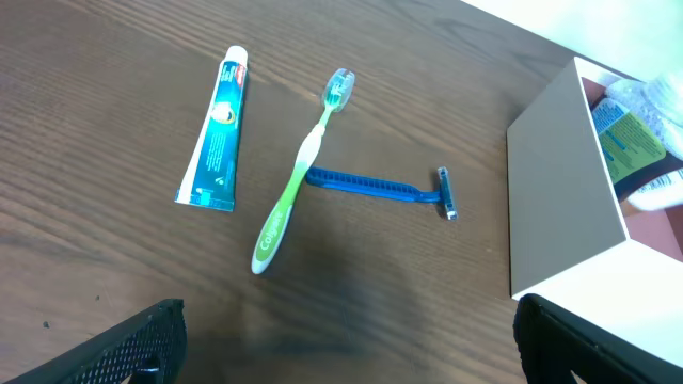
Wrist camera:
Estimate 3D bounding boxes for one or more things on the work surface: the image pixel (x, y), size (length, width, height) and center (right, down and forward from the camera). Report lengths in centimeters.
blue toothpaste tube: [209, 179], [13.7, 3.2, 2.4], [-8.0, -5.0, 24.6] cm
green and white toothbrush: [338, 90], [17.9, 2.0, 2.5], [-2.5, -2.6, 24.8] cm

